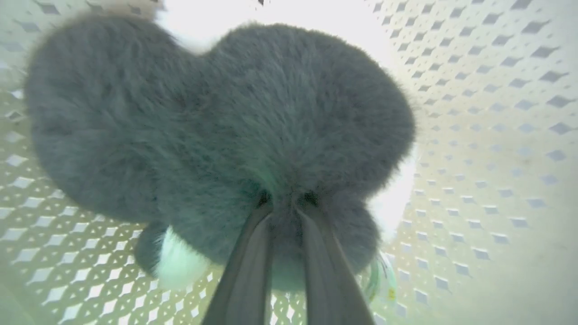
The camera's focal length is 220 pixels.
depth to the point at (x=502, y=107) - 13 cm.
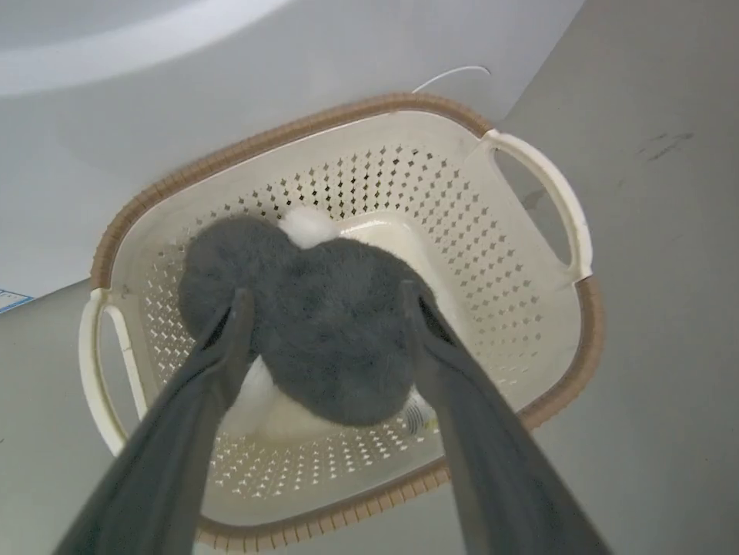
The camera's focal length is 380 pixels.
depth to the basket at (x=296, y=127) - 26 cm.
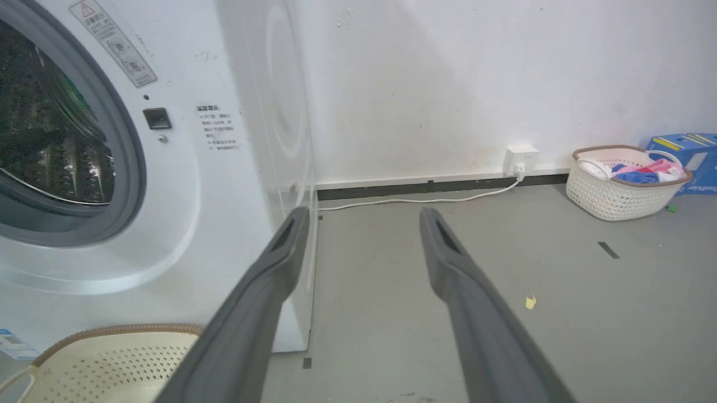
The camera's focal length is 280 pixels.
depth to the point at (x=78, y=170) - 43 cm.
